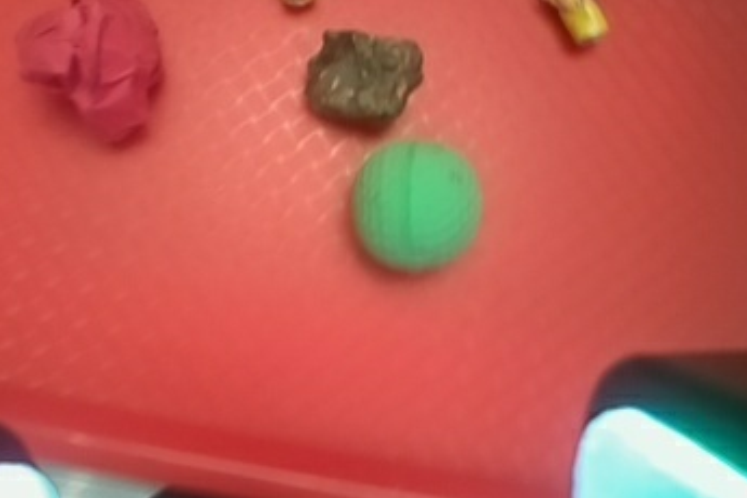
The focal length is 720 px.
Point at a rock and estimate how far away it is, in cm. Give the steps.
Location: (364, 79)
Endpoints: (308, 71), (415, 91)
Size in pixels = sqrt((415 - 308)^2 + (91 - 71)^2) = 109 px
Actual size ≈ 3.4 cm
Depth = focal length * actual size / size in pixels = 720 * 3.4 / 109 = 22.5 cm
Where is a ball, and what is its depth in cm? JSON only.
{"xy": [418, 206], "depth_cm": 20.6}
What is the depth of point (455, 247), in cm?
21.0
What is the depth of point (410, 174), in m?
0.208
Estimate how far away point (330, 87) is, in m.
0.222
